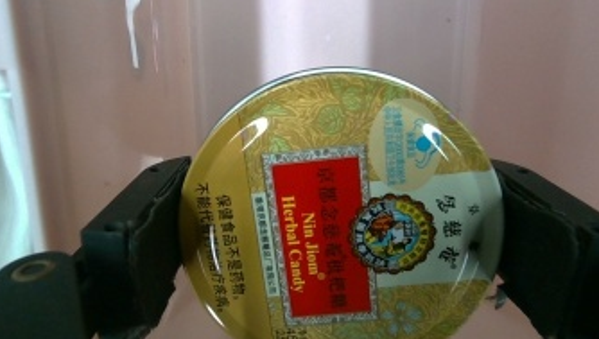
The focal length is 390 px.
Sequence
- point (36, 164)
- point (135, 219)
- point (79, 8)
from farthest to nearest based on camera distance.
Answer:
1. point (36, 164)
2. point (79, 8)
3. point (135, 219)

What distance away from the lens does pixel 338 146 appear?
2.73 inches

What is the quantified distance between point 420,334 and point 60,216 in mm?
219

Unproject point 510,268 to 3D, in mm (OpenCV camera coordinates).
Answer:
(41, 19, 77)

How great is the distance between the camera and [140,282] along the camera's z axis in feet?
0.211

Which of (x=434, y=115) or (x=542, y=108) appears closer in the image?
(x=434, y=115)

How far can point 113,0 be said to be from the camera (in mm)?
195

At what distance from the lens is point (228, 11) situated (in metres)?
0.196

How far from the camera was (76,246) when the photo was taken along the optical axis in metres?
0.230

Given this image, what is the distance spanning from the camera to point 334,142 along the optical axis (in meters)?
0.069

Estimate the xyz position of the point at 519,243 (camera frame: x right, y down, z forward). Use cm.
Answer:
(4.1, 1.4, 7.4)

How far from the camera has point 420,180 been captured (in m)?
0.070

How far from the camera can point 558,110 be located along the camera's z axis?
207 mm

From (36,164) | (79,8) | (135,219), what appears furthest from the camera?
(36,164)

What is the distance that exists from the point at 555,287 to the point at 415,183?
28 mm

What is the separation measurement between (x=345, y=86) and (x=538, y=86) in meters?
0.184

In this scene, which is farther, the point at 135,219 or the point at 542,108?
the point at 542,108

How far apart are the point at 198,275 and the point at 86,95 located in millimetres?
172

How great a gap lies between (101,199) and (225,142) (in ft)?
0.600

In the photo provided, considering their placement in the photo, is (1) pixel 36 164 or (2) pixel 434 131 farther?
(1) pixel 36 164

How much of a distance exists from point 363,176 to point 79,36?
194mm

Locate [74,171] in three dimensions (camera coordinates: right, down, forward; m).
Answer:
(-0.127, 0.001, 0.218)

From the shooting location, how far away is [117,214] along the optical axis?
0.215 feet
